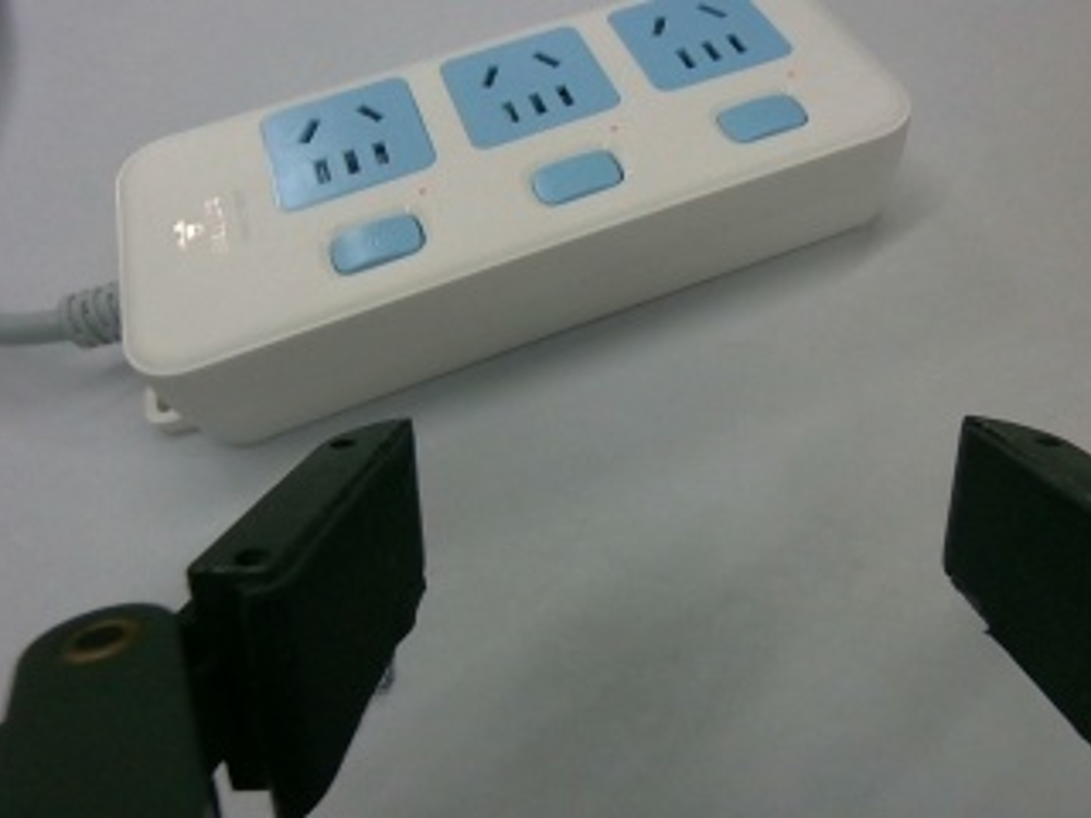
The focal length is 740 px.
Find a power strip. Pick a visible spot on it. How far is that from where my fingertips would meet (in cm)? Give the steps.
Where the fingertips would meet: pixel (690, 458), depth ≈ 11.4 cm
Power strip: pixel (499, 189), depth ≈ 15.1 cm
Forward = object depth - fingertip depth = 15.1 - 11.4 = 3.7 cm
Right of the fingertips ≈ -3.6 cm
Down from the fingertips ≈ -5.3 cm
Distance = √(forward² + right² + down²) = √(3.7² + (-3.6)² + (-5.3)²) = 7.4 cm
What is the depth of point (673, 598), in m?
0.14
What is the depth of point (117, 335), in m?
0.16
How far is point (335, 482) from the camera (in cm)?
7.9
